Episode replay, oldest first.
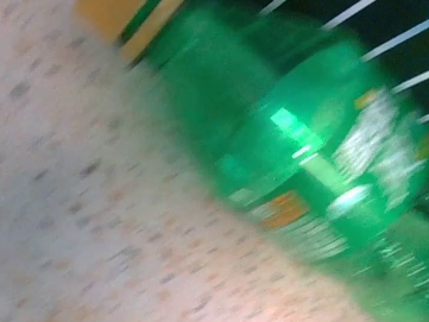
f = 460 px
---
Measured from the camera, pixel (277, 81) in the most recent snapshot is 12 centimeters away.
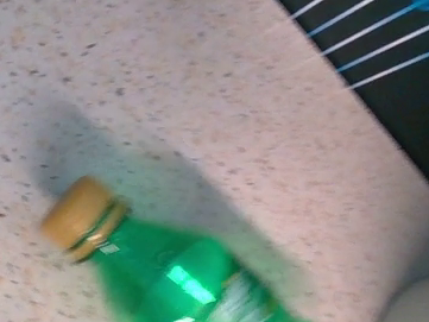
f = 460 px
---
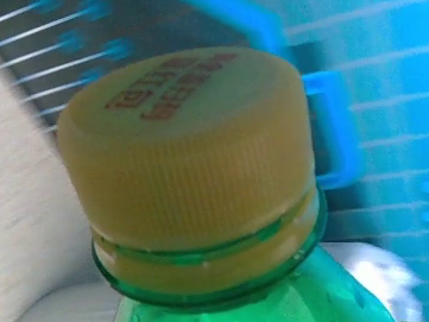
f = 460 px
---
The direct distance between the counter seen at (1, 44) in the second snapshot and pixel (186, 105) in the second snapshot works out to 10 centimeters.
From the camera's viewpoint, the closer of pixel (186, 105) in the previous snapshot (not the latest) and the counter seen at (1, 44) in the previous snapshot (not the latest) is the counter seen at (1, 44) in the previous snapshot (not the latest).
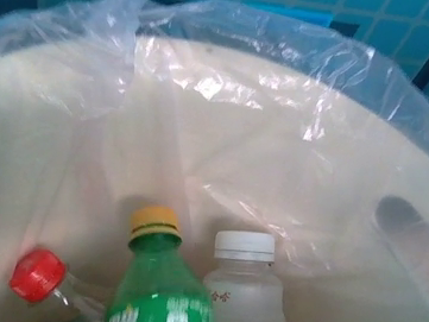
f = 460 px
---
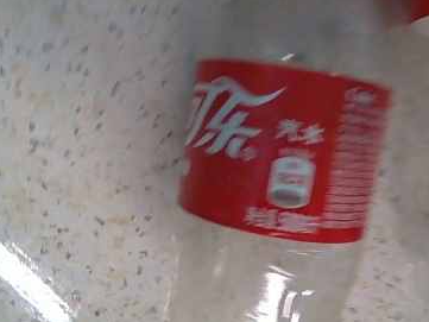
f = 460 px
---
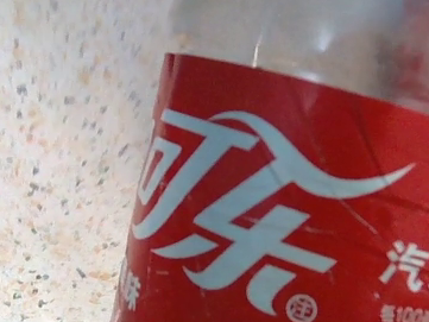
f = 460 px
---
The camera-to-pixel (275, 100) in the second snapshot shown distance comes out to 31 centimeters.
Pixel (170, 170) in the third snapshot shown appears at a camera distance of 6 centimeters.
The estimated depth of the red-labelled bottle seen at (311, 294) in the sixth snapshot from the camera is 5 centimeters.
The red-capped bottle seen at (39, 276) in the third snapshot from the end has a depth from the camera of 28 centimeters.
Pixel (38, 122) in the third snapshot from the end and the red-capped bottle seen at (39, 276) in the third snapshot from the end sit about 11 centimeters from each other.
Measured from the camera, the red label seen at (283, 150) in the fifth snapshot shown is 12 centimeters away.
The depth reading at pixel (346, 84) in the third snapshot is 36 centimeters.
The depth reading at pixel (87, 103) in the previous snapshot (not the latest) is 17 centimeters.
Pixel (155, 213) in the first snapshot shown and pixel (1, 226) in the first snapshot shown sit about 4 centimeters from each other.
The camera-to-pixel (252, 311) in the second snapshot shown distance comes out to 18 centimeters.
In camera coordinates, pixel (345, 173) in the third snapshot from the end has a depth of 25 centimeters.
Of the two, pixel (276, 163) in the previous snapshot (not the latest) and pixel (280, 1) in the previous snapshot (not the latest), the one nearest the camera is pixel (276, 163) in the previous snapshot (not the latest).
